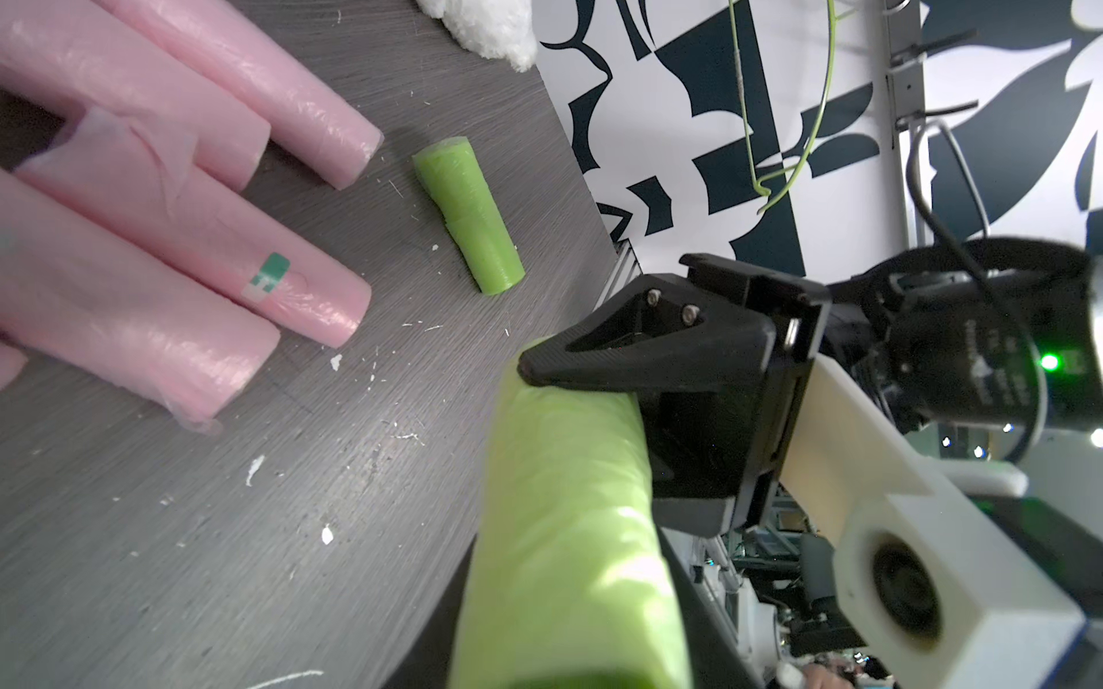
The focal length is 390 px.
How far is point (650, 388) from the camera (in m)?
0.121
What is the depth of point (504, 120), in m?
0.495
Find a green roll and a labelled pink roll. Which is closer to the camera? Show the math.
Green roll: at (446, 163), depth ≈ 34.1 cm
Labelled pink roll: at (105, 77), depth ≈ 17.0 cm
Depths: 17.0 < 34.1
Closer to the camera: labelled pink roll
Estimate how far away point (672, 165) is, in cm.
66.7
